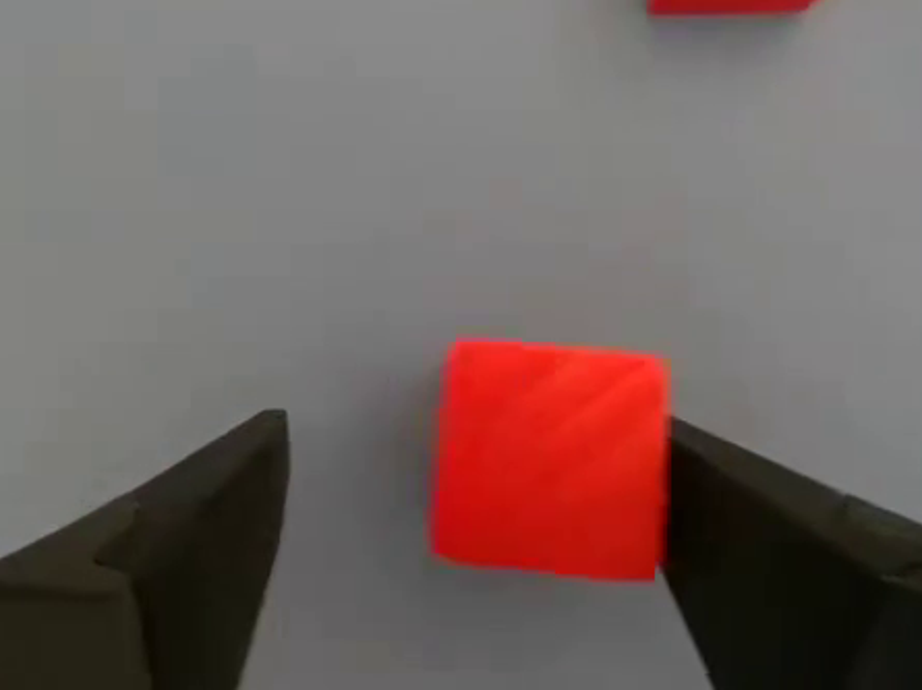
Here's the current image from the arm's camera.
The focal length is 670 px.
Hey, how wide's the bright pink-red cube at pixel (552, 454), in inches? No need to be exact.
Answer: 1 in
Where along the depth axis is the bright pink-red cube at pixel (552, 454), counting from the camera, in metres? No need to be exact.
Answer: 0.08 m
